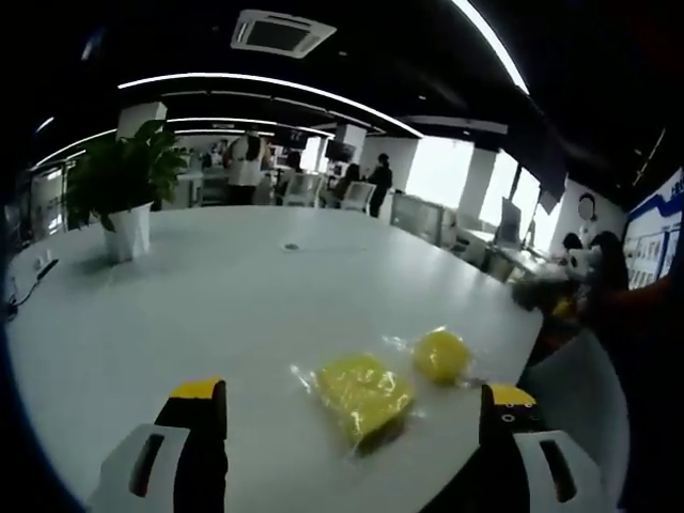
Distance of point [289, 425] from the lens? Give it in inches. 7
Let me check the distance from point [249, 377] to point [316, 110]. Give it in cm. 636
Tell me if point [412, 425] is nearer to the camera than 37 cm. Yes
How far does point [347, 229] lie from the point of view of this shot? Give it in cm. 91
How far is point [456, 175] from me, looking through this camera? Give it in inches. 173
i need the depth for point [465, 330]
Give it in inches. 16
